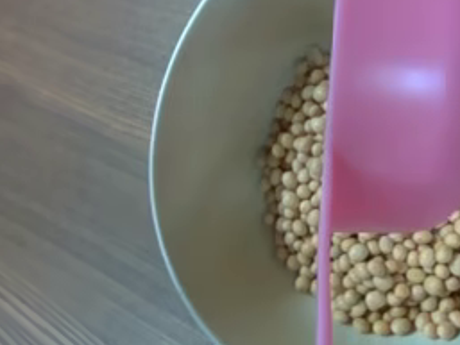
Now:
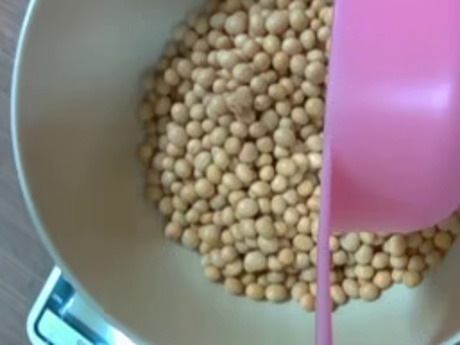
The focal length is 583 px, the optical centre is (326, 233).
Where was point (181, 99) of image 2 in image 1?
[289, 167]
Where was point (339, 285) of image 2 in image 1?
[458, 309]
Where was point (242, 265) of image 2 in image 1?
[365, 305]
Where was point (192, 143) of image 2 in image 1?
[303, 204]
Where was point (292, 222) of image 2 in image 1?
[401, 258]
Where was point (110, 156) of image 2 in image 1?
[238, 228]
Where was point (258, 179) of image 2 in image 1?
hidden
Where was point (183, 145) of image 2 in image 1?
[296, 207]
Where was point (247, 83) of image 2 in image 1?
hidden
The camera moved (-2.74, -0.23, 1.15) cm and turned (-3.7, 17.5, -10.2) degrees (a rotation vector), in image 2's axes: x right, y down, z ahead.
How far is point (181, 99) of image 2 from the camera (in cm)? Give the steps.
Same point in image 1: (289, 167)
Lens distortion: small
Without the rotation = (289, 167) rotated by (3.7, -17.5, 10.2) degrees = (118, 100)
Parallax in x = 118 - 181 = -63 px
Pixels from centre = 118 - 326 = -208 px
Depth = (focal length * move right - pixels from centre * move ahead) / parallax = (583 * (-2.74) - (-208) * 1.15) / (-63) = (-1597.42 - (-239.2)) / (-63) = -1358.22 / (-63) = 21.6 cm
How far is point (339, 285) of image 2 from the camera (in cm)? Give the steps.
Same point in image 1: (458, 309)
Lens distortion: small
Without the rotation = (458, 309) rotated by (3.7, -17.5, 10.2) degrees = (266, 276)
Parallax in x = 266 - 339 = -73 px
Pixels from centre = 266 - 326 = -60 px
Depth = (focal length * move right - pixels from centre * move ahead) / parallax = (583 * (-2.74) - (-60) * 1.15) / (-73) = (-1597.42 - (-69)) / (-73) = -1528.42 / (-73) = 20.9 cm
